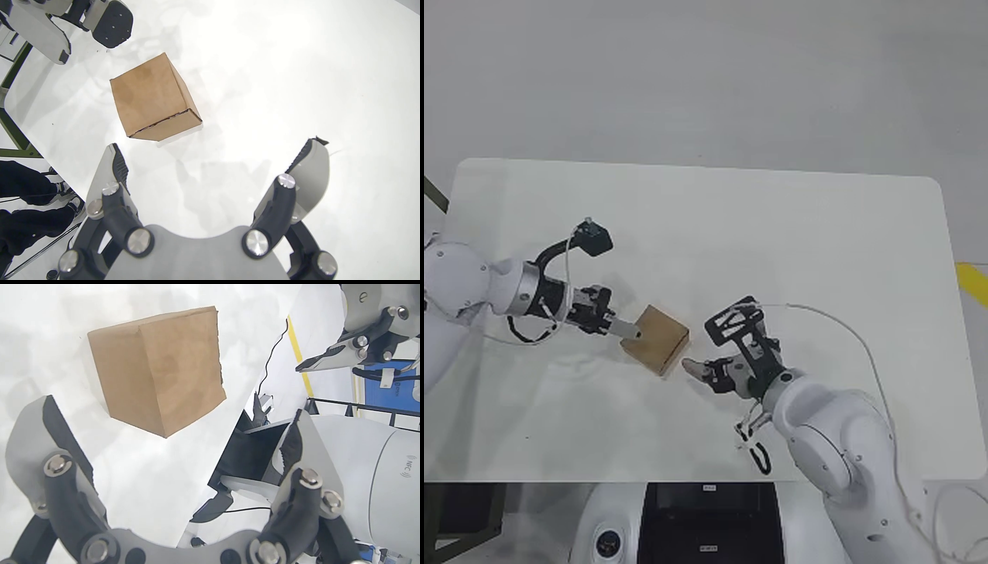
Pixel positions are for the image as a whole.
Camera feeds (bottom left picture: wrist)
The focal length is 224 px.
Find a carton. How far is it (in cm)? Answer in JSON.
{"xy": [158, 368], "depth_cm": 14.6}
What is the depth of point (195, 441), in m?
0.316
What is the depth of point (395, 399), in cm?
347.3
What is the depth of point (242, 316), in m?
0.354
